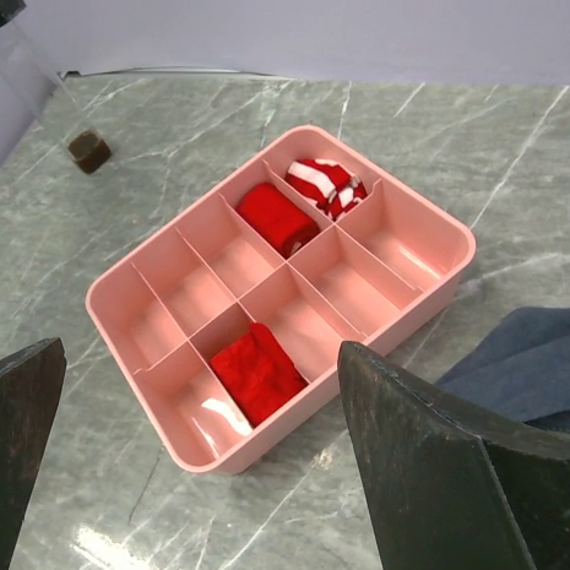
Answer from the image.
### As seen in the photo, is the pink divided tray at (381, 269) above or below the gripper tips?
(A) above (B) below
(A) above

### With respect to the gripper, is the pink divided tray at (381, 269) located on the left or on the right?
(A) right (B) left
(A) right

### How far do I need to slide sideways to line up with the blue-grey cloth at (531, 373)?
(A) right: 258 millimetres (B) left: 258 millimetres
(A) right: 258 millimetres

